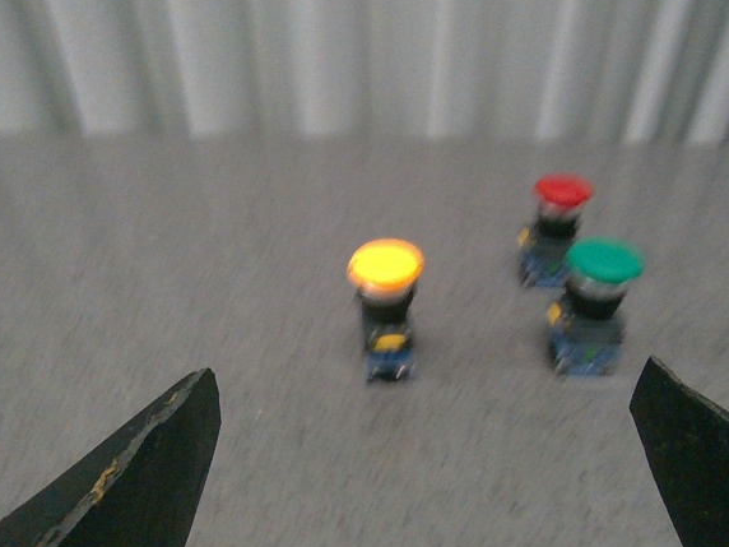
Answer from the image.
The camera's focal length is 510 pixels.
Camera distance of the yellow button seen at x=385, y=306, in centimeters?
26.6
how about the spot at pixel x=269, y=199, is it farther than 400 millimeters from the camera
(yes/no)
yes
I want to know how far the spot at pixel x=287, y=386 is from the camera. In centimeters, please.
29.3
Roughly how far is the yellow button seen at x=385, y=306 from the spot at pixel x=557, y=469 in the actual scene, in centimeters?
11.5
